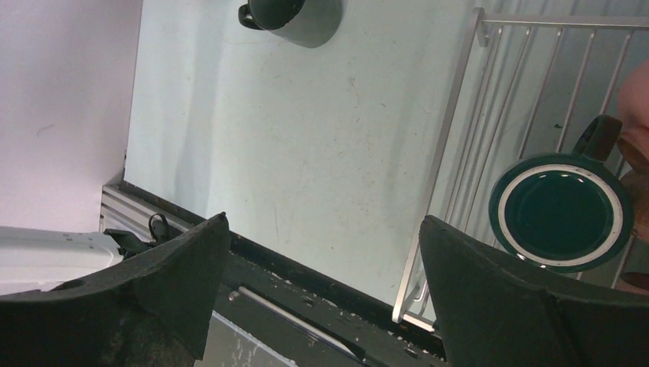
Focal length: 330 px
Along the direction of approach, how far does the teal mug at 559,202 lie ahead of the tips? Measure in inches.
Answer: Approximately 1.8 in.
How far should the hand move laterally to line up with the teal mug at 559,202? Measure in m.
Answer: Close to 0.157 m to the right.
